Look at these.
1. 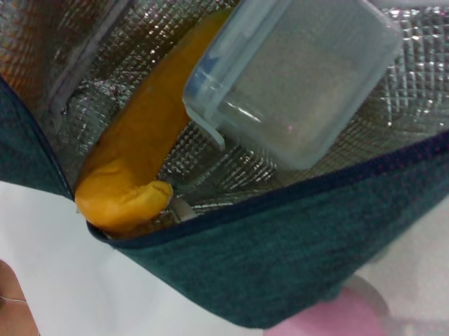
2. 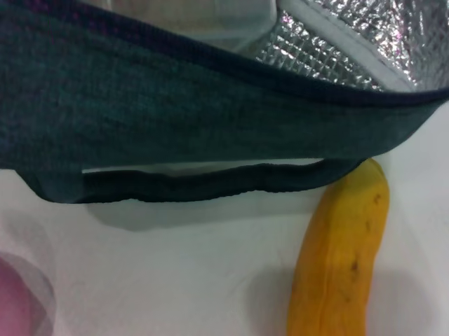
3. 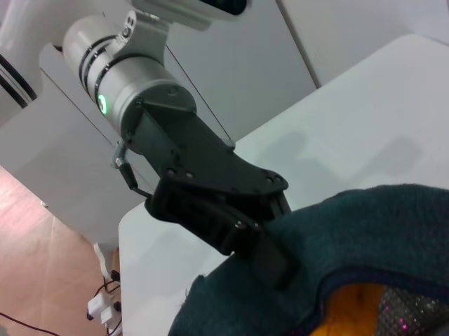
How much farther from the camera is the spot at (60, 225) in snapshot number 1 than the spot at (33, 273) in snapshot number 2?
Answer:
6.4 inches.
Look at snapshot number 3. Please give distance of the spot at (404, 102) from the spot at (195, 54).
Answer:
31.9 inches.
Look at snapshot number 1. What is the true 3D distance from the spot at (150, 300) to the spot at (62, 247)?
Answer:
3.7 inches.
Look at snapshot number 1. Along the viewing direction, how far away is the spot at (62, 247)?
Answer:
14.0 inches.
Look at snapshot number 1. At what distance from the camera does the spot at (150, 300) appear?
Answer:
12.6 inches.
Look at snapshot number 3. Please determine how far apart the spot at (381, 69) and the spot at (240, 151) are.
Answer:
9.7 inches.
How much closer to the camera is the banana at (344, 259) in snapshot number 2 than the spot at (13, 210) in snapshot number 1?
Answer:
6.6 inches.
